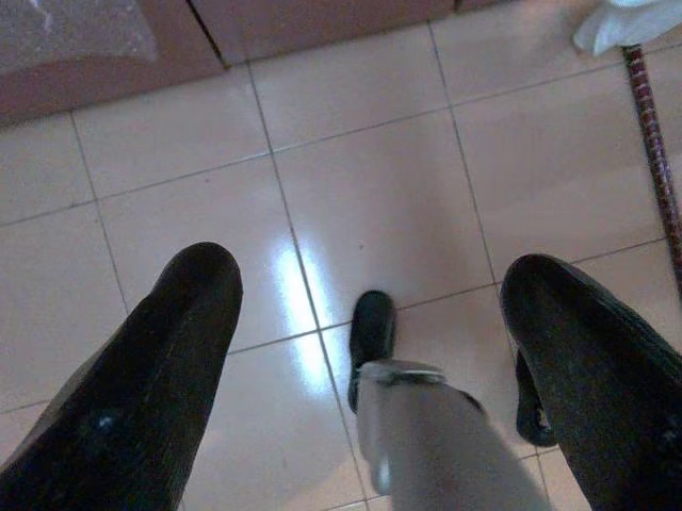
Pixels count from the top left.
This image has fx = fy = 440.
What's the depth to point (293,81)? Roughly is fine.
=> Approx. 67 cm.
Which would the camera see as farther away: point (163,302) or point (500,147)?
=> Point (500,147).
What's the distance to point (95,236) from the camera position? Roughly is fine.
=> Approx. 68 cm.
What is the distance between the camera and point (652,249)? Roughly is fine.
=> Approx. 69 cm.
